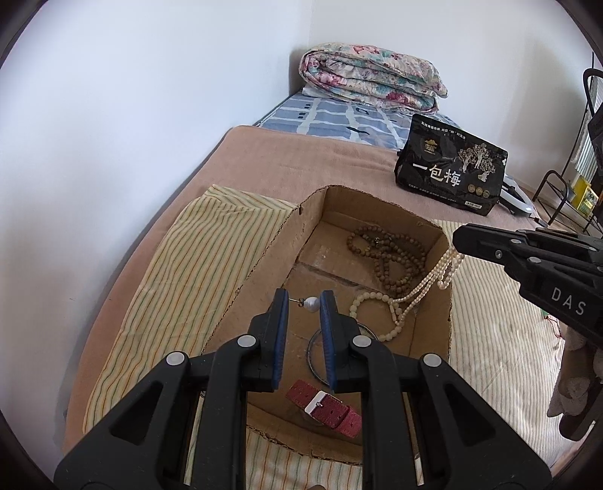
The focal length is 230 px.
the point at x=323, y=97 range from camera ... 98.0cm
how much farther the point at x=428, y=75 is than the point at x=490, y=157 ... 44.0cm
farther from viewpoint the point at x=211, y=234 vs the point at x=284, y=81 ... the point at x=284, y=81
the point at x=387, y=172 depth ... 46.3cm
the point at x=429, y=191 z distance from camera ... 40.5cm
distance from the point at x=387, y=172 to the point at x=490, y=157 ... 23.9cm
